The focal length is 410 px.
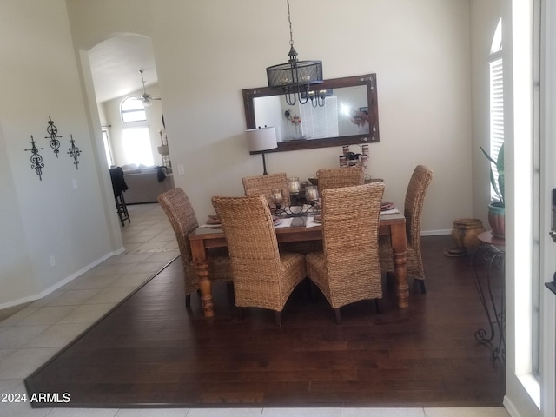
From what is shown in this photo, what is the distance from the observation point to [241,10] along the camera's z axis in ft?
15.7

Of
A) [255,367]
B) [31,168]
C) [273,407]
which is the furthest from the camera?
[31,168]

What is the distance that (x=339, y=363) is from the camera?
2.52m

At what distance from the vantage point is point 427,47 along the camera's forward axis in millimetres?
4578

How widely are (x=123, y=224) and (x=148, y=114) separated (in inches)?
227

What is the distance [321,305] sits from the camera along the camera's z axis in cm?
337

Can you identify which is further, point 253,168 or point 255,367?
point 253,168

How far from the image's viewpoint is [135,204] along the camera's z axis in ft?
33.5

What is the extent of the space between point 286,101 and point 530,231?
3572 mm

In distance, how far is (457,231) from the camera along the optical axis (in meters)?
4.21

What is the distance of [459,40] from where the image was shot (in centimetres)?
452

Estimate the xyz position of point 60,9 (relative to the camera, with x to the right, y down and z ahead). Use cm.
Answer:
(-259, -237, 493)

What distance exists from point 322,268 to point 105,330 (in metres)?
1.84

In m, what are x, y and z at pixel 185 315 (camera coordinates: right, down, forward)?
(-0.77, 0.90, 3.46)

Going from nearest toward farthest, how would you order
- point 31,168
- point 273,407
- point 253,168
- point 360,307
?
point 273,407, point 360,307, point 31,168, point 253,168

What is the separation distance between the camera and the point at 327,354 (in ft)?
8.63

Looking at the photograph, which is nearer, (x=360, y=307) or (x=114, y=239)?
(x=360, y=307)

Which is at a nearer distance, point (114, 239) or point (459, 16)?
point (459, 16)

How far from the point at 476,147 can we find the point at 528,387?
336 centimetres

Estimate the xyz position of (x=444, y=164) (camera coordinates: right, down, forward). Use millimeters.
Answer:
(1932, -509, 4805)

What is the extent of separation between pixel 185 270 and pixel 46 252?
1.87m

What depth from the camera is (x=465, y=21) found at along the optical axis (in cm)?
446

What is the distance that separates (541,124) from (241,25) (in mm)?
3988
